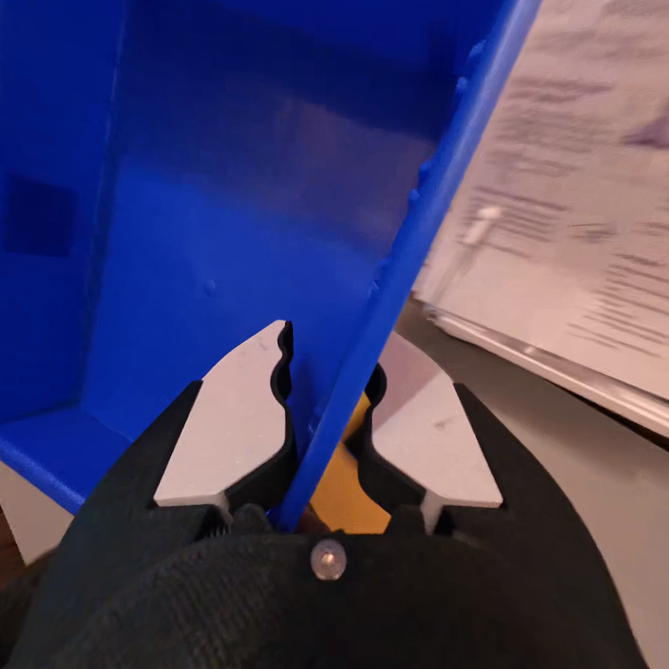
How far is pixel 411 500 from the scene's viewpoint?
6.5 centimetres

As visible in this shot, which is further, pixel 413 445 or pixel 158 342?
pixel 158 342

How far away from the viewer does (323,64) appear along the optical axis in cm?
15.3

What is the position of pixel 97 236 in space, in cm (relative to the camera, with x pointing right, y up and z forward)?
(-15.7, 6.4, 20.2)

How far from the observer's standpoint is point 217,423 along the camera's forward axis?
0.078 meters

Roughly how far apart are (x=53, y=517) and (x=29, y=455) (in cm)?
34.6

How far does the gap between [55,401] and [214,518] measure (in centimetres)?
23.0

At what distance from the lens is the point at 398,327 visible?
400 mm

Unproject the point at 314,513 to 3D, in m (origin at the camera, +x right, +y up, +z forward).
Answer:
(-0.022, -0.192, 0.320)

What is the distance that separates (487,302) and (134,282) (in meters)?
0.263

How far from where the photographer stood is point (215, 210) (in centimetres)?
17.9

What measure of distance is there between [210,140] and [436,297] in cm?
20.5

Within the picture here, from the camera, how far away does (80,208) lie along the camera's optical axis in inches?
7.44

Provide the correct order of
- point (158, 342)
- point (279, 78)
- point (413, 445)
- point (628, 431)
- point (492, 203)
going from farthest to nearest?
point (628, 431) → point (492, 203) → point (158, 342) → point (279, 78) → point (413, 445)

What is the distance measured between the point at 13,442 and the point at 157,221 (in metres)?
0.158

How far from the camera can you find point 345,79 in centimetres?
15.1

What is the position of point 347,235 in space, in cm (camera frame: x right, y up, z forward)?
(0.6, 5.0, 15.8)

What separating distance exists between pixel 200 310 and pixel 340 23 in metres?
0.158

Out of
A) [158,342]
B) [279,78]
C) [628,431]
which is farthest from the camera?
[628,431]

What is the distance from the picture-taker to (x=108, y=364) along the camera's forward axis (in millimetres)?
213

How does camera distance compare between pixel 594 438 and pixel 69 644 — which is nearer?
pixel 69 644

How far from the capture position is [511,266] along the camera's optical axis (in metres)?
0.234

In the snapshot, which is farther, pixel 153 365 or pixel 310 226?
pixel 153 365
